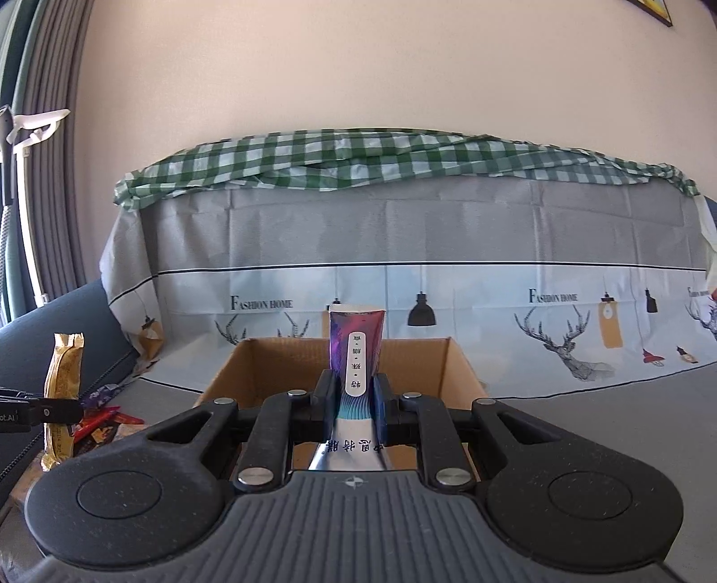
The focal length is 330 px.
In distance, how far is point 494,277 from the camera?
0.64m

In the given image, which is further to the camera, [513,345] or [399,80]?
[399,80]

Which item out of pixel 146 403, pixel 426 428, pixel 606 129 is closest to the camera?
pixel 426 428

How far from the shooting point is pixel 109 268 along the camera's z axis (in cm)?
55.7

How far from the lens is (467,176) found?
2.055 feet

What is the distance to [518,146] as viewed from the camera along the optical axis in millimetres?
613

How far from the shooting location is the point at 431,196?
0.63m

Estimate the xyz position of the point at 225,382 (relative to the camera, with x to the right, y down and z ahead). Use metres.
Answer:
(-0.148, 0.093, 0.356)

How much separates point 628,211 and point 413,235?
58.5 centimetres

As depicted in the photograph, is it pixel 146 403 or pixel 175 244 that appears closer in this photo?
pixel 146 403

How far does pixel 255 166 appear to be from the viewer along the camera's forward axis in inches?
24.03

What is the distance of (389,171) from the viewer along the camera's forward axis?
0.62m

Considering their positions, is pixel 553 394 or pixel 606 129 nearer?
pixel 553 394

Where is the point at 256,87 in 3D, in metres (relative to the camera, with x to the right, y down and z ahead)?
(-0.252, -0.547, 0.707)

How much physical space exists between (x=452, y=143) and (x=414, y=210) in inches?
6.85

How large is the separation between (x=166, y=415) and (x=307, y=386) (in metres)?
0.24

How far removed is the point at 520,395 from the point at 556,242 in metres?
0.35

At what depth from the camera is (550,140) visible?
0.68 m

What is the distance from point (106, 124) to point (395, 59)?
88.0cm

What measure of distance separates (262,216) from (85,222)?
733 mm

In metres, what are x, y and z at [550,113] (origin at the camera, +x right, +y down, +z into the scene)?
(0.515, -0.495, 0.672)

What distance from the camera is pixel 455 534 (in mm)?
41

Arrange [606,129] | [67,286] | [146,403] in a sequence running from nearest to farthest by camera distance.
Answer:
[146,403] → [606,129] → [67,286]
